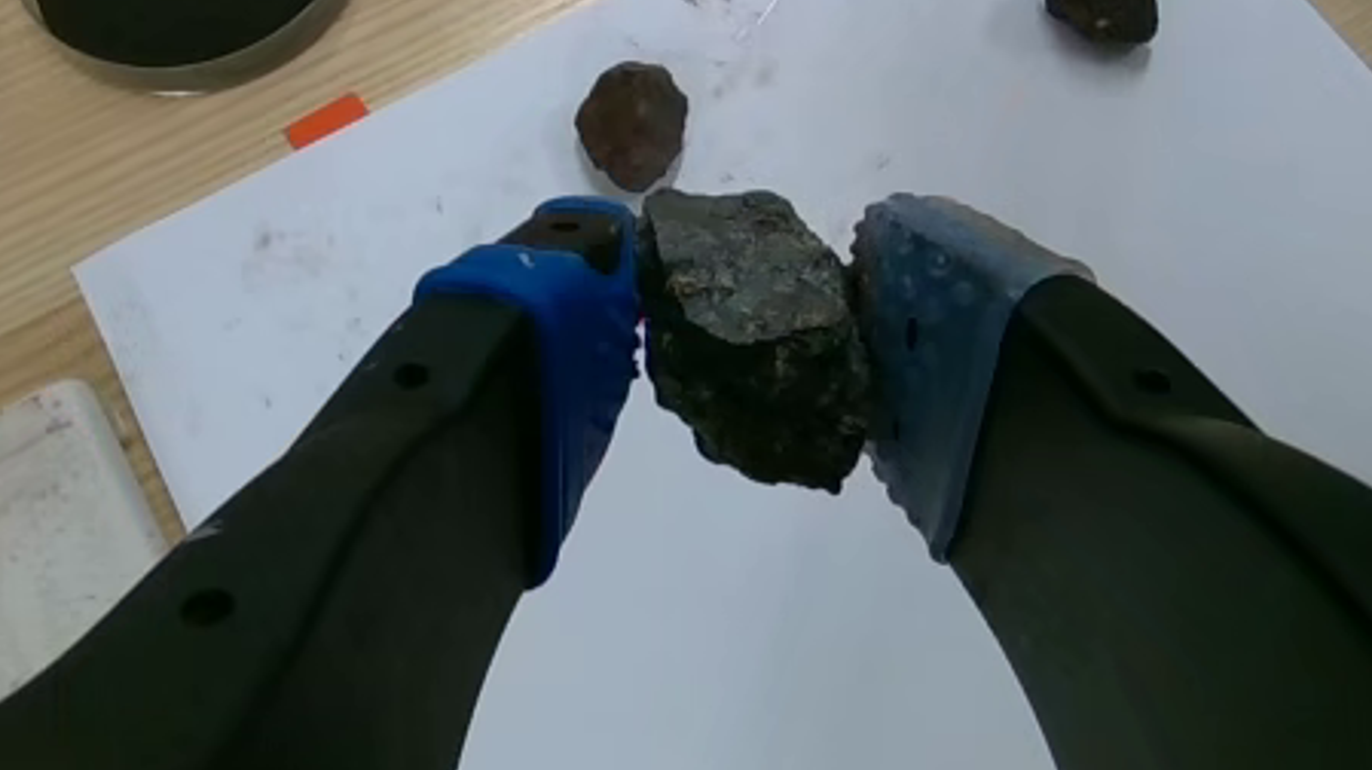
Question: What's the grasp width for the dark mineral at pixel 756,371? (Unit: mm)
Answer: 24 mm.

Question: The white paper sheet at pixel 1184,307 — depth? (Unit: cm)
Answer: 27.1 cm.

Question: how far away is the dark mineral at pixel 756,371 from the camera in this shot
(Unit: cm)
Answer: 13.0 cm.

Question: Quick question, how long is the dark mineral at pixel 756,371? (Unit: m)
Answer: 0.034 m.

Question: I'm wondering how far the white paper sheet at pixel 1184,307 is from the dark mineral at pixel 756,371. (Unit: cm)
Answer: 17.9 cm.

